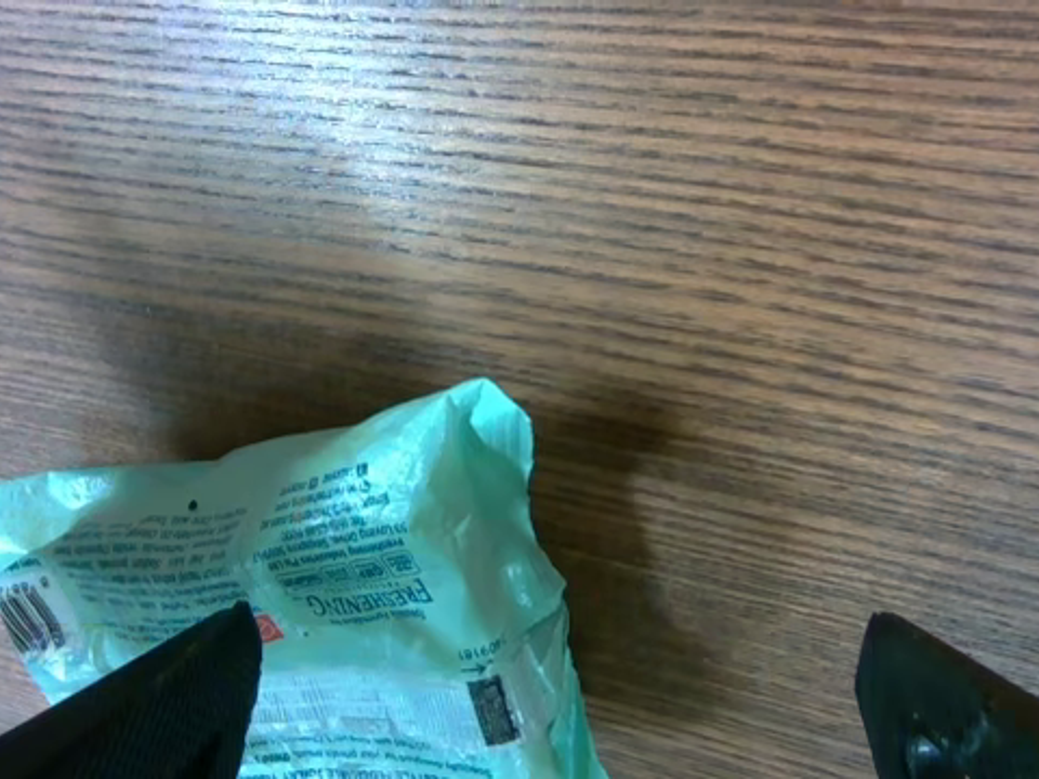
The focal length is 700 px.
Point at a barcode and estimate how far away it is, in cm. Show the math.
Pixel: (29, 617)
Endpoints: (12, 586), (44, 648)
Apparent span = √((44 - 12)² + (648 - 586)²) = 70 px
Actual span ≈ 1.1 cm
Depth = focal length × actual span / apparent span = 700 × 1.1 / 70 = 11.0 cm
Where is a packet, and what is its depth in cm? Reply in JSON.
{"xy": [356, 526], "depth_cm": 8.7}
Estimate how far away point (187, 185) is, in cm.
12.3
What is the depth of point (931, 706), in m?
0.077
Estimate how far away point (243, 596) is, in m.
0.096
